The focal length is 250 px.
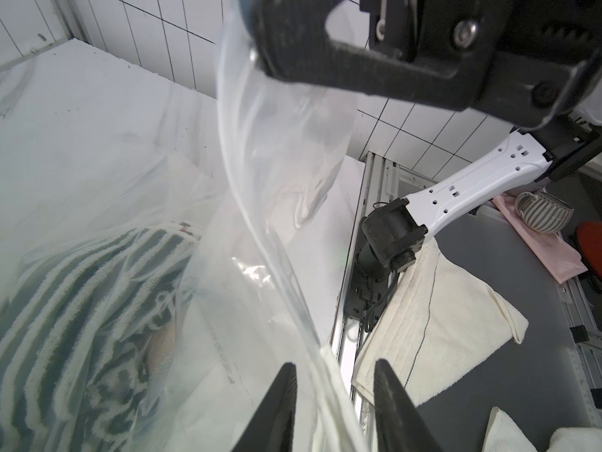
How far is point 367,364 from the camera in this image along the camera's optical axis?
1.203 ft

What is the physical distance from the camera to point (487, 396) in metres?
0.38

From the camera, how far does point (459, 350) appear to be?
0.40 m

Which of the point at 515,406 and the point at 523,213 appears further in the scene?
the point at 523,213

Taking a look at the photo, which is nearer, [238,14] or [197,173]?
[238,14]

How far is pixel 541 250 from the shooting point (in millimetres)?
564

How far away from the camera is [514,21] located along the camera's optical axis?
7.3 cm

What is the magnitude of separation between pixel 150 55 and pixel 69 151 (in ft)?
0.98

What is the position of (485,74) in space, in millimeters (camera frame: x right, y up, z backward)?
(63, 48, -81)

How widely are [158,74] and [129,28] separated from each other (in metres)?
0.09

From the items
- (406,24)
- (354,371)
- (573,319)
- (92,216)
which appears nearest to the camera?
(406,24)

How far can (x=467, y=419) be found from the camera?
0.36m

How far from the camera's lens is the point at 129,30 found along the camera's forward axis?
0.58 meters

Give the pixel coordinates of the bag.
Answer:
(264, 156)

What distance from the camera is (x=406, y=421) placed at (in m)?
0.06

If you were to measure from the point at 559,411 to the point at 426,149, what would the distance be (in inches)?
20.65

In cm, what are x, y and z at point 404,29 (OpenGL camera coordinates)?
(3.7, 6.6, -8.8)
